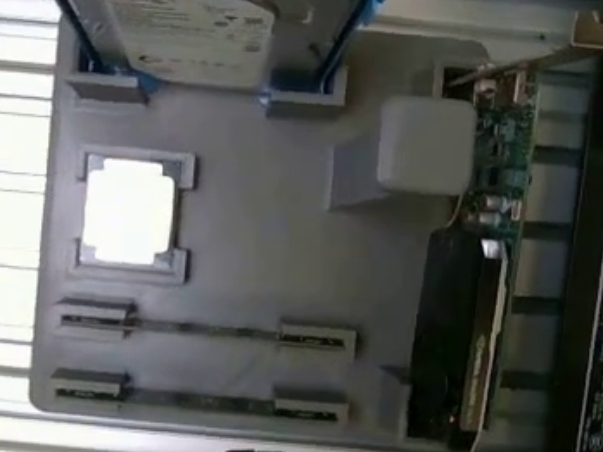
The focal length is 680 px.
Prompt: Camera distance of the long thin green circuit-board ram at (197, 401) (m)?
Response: 0.338m.

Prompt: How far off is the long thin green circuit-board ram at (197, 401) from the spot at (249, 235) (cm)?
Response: 8.8cm.

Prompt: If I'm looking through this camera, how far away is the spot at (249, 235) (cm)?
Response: 34.4cm.

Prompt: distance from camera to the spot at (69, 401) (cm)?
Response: 31.0cm.

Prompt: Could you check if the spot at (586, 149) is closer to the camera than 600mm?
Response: Yep.

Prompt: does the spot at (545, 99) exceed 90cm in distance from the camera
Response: Nope.

